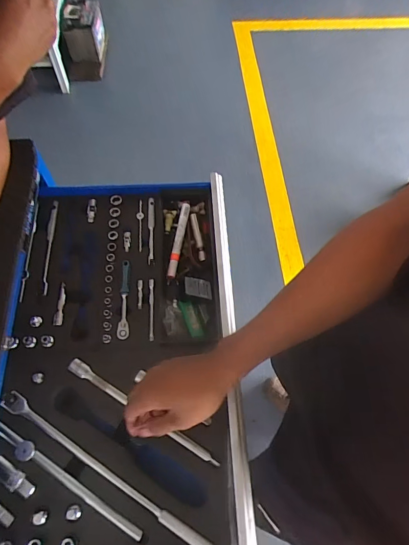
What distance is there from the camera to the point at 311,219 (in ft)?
6.28

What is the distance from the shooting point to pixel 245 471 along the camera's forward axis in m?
0.45

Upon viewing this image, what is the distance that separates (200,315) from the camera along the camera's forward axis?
590mm

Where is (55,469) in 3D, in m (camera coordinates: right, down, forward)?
(-0.195, 0.259, 0.477)

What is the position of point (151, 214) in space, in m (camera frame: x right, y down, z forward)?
(-0.094, -0.104, 0.651)

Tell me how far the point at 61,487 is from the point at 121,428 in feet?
0.32

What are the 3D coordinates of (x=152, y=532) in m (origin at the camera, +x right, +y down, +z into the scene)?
(-0.064, 0.320, 0.448)

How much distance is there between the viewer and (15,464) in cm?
47.9

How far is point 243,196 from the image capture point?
7.170 feet

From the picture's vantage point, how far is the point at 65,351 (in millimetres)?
543

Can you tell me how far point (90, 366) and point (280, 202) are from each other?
1509 millimetres

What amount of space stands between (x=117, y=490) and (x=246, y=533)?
17.0 centimetres

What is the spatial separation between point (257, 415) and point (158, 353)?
913 millimetres

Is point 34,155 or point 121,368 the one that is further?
point 34,155

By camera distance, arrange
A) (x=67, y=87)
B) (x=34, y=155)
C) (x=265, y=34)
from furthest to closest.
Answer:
(x=265, y=34) → (x=67, y=87) → (x=34, y=155)

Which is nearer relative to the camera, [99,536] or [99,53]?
[99,536]

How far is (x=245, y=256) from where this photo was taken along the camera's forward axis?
2306mm

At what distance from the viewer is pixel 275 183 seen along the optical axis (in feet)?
6.11

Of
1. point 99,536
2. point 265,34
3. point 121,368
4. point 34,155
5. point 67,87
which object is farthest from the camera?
point 265,34

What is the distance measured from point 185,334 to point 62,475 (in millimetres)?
246

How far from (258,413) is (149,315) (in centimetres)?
91.5

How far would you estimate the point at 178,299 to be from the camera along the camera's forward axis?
60.4 centimetres

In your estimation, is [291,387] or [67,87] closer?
[291,387]
